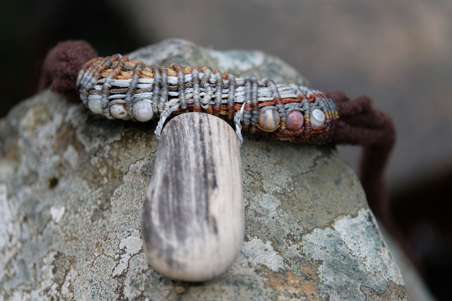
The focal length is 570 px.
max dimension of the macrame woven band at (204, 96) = 0.07 meters
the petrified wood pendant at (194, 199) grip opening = 0.02 meters
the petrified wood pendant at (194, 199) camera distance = 0.13 meters
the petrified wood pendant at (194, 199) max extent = 0.04 meters
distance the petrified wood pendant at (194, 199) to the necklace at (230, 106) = 0.03 meters
